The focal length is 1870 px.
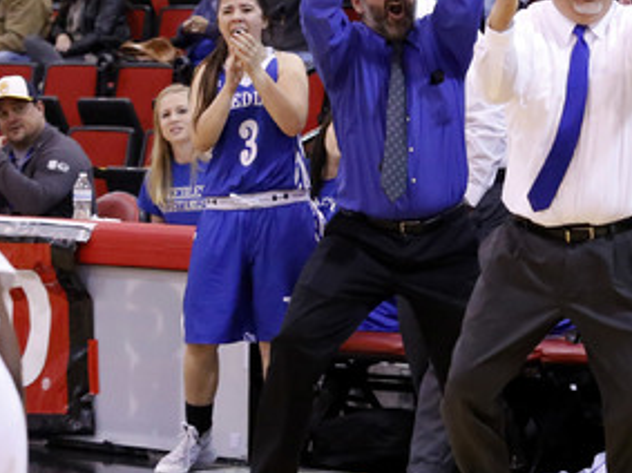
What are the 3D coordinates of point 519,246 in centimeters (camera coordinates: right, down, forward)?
(62, 3, 572)

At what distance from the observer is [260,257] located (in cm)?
747

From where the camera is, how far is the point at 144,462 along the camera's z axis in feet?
26.9

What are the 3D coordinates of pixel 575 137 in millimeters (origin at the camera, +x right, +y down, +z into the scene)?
(781, -300, 5654)

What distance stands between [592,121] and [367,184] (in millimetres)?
910

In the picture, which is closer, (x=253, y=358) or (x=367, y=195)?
(x=367, y=195)

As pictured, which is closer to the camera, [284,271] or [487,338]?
[487,338]

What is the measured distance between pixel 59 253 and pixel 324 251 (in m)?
2.33

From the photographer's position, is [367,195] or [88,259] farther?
[88,259]

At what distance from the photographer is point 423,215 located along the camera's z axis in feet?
20.5

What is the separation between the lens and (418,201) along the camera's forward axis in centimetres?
623

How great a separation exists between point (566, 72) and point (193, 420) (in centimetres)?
275

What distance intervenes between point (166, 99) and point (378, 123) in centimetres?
248

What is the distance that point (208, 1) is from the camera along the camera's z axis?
469 inches

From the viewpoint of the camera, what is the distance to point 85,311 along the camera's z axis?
839cm

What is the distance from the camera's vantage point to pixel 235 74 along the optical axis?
7.21 metres

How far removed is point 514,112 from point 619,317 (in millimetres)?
716

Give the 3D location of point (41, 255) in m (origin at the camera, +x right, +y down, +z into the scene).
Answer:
(-1.23, 0.08, 8.38)

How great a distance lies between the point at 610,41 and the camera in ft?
18.8

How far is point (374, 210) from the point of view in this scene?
20.5 ft

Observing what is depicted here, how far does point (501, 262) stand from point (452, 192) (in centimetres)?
61
